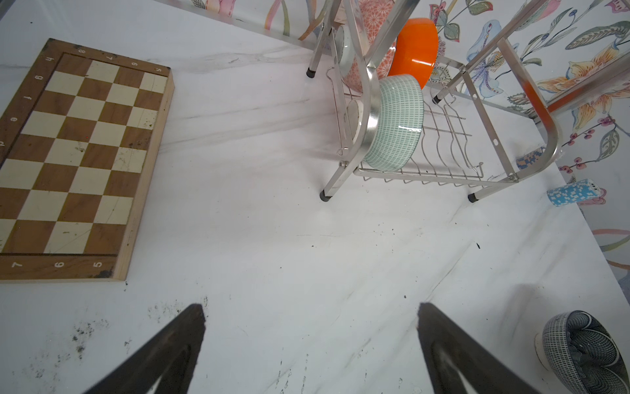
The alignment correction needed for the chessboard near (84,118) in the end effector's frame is 237 mm left and 49 mm up.
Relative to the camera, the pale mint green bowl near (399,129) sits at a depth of 241 mm.
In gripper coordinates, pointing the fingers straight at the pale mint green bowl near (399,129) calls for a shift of 95 mm right and 37 mm up.
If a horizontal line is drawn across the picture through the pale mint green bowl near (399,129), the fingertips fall below it.
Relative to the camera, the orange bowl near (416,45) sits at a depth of 299 mm.
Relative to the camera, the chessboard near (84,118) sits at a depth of 229 mm.
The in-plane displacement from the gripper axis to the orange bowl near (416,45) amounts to 143 mm right and 119 mm up.
